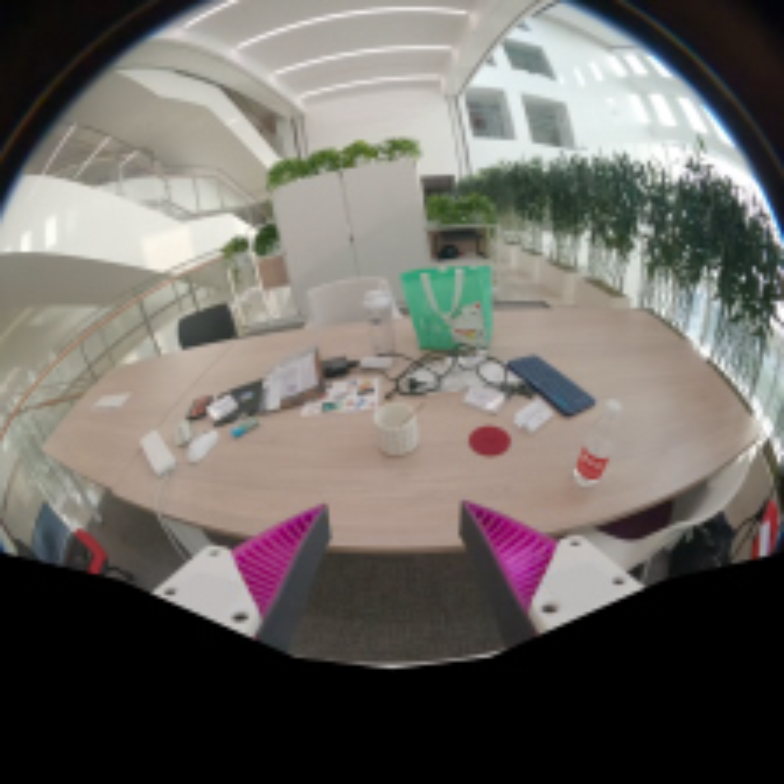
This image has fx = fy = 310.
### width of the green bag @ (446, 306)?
Just about 24.3 cm.

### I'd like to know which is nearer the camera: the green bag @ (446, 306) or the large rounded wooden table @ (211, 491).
Looks like the large rounded wooden table.

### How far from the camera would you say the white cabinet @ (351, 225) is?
271.8 cm from the camera.

